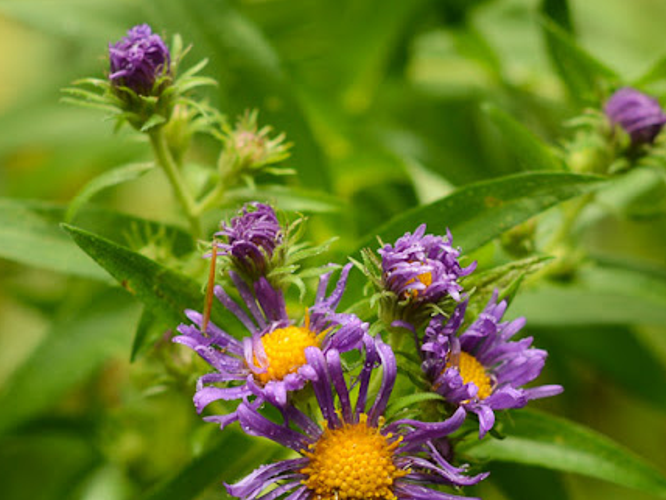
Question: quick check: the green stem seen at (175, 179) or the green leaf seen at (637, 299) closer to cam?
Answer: green stem

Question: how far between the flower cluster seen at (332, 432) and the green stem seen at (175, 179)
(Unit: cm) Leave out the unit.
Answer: 4.2

